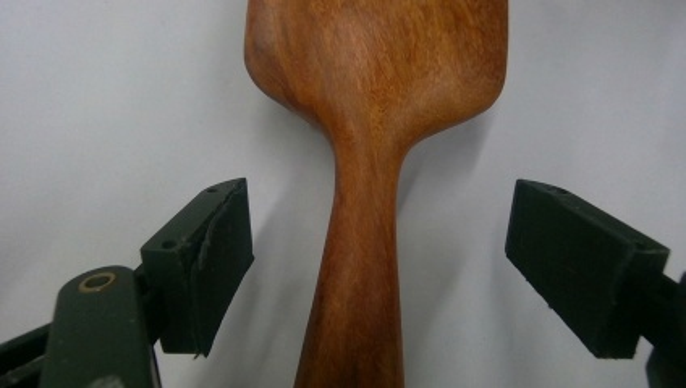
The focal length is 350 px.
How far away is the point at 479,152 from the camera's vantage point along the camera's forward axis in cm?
13.3

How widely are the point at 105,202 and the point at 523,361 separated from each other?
144 mm

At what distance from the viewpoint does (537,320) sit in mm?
112

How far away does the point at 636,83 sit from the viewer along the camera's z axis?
150 mm

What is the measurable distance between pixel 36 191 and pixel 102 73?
50 millimetres

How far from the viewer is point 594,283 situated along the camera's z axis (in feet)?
0.222

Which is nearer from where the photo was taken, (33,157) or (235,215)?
(235,215)

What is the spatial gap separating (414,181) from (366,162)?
3.6cm

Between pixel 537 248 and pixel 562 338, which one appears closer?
pixel 537 248

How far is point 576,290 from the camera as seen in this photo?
7.2 cm

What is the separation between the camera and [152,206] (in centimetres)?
11.7

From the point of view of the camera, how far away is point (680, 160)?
0.137 m

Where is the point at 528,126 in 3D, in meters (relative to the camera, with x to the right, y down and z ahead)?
(0.074, -0.027, 0.139)

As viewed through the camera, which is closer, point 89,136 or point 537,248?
point 537,248

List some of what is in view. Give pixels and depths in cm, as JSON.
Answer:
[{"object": "handle", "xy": [356, 275], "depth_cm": 9.1}]

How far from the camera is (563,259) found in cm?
7.6

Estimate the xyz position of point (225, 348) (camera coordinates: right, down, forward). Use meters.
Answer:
(-0.035, 0.046, 0.104)

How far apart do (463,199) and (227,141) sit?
3.46 inches
